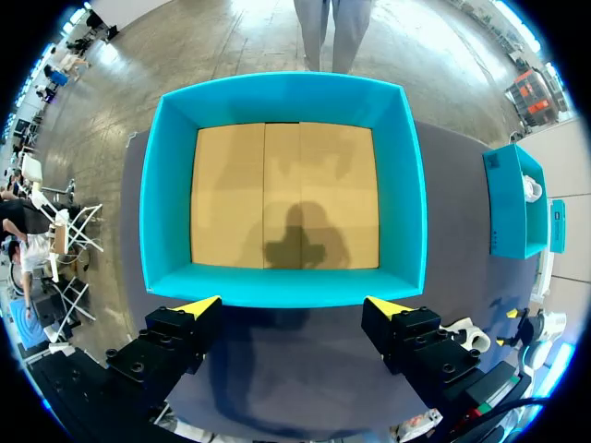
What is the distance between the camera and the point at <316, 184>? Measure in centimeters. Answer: 33.9 cm.
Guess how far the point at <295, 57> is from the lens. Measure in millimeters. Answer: 1148 mm.
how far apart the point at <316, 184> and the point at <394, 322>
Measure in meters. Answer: 0.293 m.
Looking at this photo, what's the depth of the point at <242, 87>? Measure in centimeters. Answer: 22.5 cm.
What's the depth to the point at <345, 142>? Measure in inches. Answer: 13.3 in.
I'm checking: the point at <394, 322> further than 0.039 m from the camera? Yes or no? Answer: Yes.
